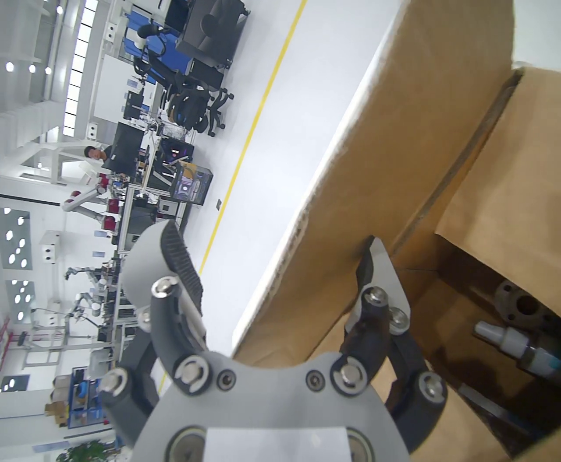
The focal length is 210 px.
1. Quick one: depth of the point at (188, 36)? A rough figure will do.
Estimated at 8 feet.
2. Estimate the distance between the camera and the point at (258, 264). A rough figure will do.
The camera is 5 feet from the point at (258, 264).
3. Relative to the camera, is the point at (402, 274) nearer than the point at (275, 112)?
yep
4. Let me know the depth of the point at (95, 190). A rough figure will do.
It's about 9 feet away.
